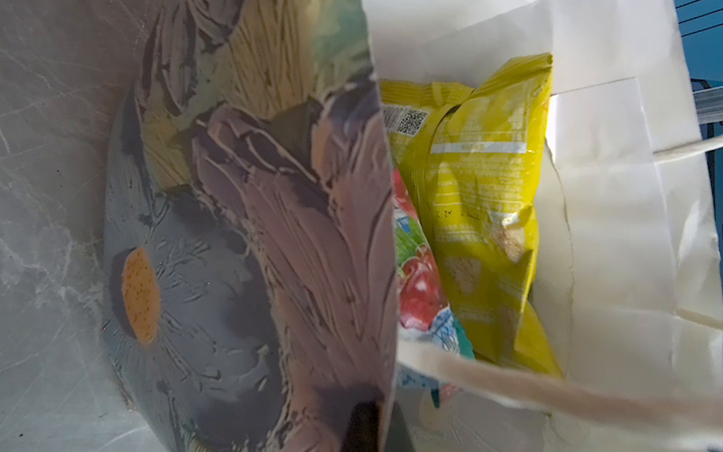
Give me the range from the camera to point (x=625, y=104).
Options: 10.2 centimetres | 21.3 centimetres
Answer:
21.3 centimetres
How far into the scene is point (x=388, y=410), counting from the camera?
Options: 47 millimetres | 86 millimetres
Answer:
86 millimetres
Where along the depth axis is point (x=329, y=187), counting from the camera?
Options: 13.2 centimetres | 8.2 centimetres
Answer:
8.2 centimetres
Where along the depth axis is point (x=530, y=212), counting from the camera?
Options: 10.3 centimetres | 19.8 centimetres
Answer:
19.8 centimetres
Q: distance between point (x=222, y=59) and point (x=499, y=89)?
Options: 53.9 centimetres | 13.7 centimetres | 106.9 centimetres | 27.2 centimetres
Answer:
13.7 centimetres
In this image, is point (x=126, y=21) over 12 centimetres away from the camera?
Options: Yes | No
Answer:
Yes
